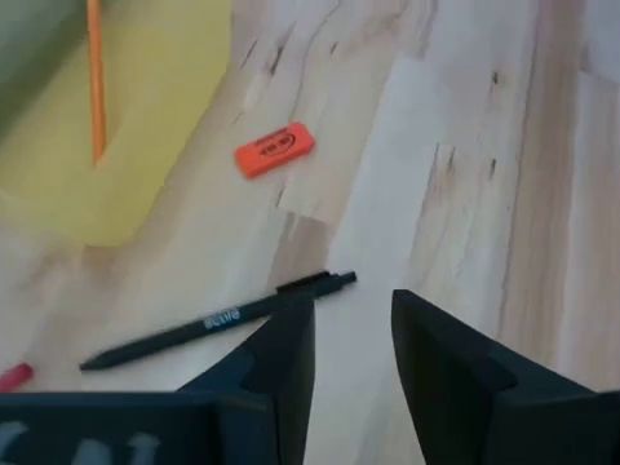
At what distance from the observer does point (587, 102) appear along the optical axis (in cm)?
28.8

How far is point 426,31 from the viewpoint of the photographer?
315 mm

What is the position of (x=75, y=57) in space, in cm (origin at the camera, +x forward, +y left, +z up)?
(29.2, 16.4, 12.2)

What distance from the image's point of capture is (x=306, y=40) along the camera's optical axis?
12.18 inches

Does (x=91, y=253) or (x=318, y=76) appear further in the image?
(x=318, y=76)

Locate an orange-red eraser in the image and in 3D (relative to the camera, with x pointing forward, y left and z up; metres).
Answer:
(274, 147), at (0.261, 0.022, 0.052)

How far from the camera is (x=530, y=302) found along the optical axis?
0.224 m

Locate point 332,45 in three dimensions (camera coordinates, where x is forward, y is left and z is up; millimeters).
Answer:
(307, -17, 137)

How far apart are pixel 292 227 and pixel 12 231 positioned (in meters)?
0.160

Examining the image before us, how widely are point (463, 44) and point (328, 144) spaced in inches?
5.43

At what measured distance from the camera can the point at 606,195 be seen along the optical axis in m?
0.255

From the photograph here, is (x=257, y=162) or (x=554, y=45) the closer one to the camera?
(x=257, y=162)

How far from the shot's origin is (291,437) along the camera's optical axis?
0.224 feet

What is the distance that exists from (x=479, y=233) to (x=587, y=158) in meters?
0.097

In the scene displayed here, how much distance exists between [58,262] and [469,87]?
0.284 meters

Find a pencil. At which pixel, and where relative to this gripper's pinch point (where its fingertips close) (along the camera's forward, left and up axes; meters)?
[96,78], offset (0.154, 0.146, 0.117)

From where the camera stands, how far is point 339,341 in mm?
214

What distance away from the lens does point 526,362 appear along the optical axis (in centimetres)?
6.6

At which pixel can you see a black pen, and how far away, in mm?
(218, 318), 212 mm

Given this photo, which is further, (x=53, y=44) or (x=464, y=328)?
(x=53, y=44)
